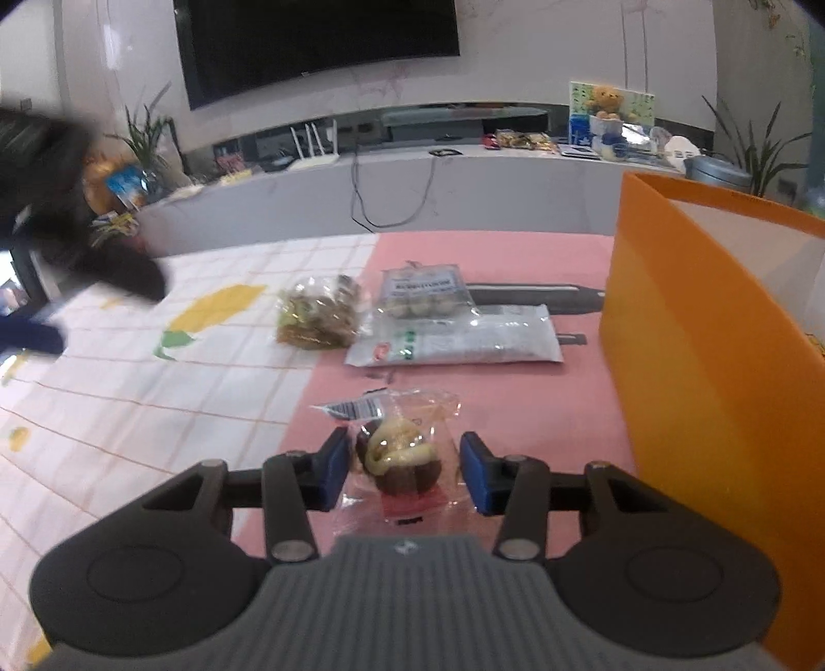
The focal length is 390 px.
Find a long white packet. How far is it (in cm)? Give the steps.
Position in the image: (502, 334)
Edges: (357, 338), (554, 333)
Apparent span = sqrt((554 - 357)^2 + (338 - 333)^2) = 197 px
True span: about 13.2 cm
Distance from the camera = focal length * true span / apparent span = 390 * 13.2 / 197 = 26.1 cm
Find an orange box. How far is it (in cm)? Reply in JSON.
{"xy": [714, 299], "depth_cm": 10.6}
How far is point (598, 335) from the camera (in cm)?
24.2
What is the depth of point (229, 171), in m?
1.665
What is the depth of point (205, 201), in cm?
148.1
